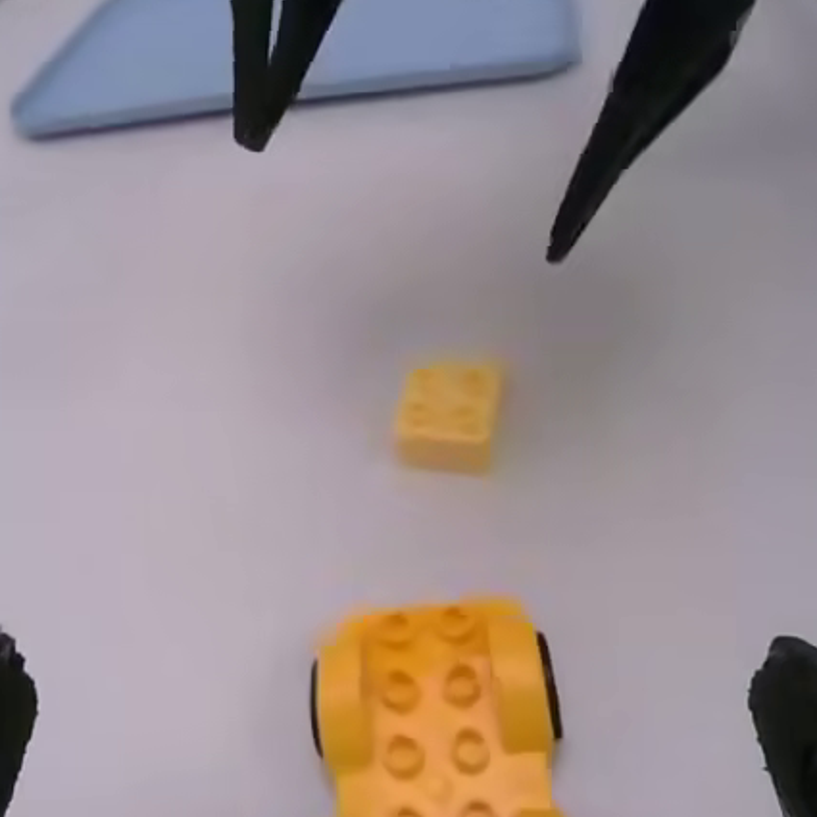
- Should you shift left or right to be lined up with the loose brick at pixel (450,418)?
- right
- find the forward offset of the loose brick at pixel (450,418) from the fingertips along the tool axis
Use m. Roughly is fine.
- approx. 0.15 m
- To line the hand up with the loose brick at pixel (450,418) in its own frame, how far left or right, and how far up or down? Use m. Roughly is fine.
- right: 0.02 m; down: 0.04 m
